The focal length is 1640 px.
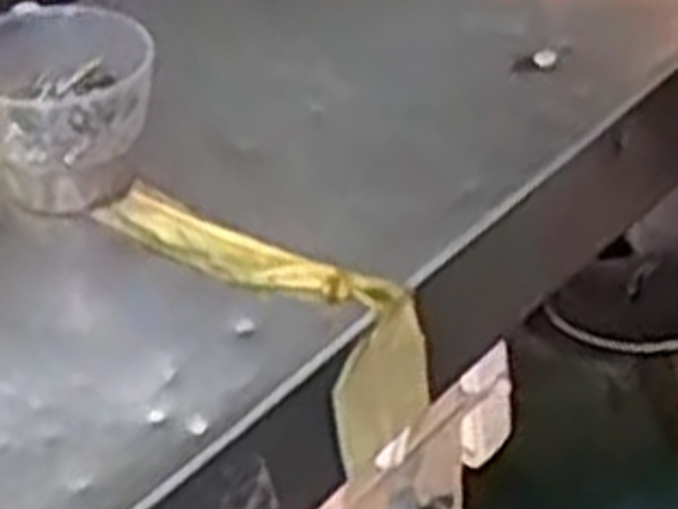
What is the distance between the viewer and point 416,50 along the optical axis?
2.135 feet

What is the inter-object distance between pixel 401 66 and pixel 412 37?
0.020 m

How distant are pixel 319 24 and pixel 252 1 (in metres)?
0.029

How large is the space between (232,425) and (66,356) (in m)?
0.062

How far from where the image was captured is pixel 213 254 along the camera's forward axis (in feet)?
1.765

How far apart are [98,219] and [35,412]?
0.094m

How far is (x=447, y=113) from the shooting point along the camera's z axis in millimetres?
611

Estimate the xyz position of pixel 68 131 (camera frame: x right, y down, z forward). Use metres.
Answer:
(-0.088, -0.040, 0.552)

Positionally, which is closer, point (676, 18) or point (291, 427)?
point (291, 427)

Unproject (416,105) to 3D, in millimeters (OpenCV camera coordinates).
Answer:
(29, -56, 619)

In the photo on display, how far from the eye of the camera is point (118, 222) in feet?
1.833

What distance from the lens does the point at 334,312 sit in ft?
1.681

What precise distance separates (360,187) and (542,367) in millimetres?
891

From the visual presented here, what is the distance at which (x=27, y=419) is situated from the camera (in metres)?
0.486

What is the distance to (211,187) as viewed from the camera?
0.574 metres

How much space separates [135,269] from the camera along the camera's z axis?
0.540m

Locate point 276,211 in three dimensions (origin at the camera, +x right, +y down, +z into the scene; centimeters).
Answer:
(-2.1, -1.5, 56.6)

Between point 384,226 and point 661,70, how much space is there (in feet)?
0.487

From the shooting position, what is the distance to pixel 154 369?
50.0cm
